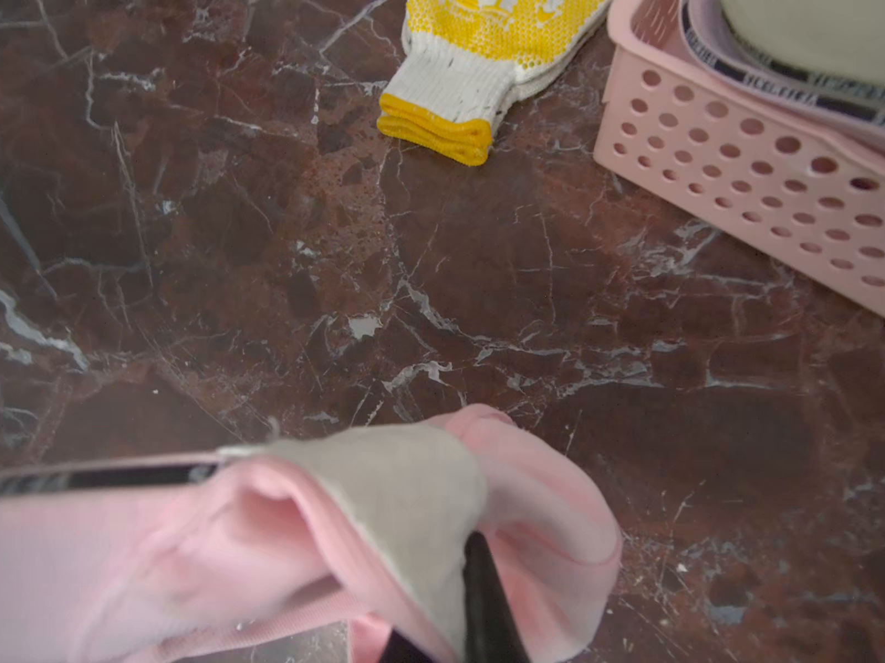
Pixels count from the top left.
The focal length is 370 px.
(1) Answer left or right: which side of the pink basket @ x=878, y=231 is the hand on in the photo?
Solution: Left
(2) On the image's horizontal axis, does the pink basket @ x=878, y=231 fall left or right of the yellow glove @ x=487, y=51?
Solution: Right
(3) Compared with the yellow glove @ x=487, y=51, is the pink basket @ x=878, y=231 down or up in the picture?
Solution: Down
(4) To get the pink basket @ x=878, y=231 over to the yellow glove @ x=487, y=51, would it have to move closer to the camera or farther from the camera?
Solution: Farther
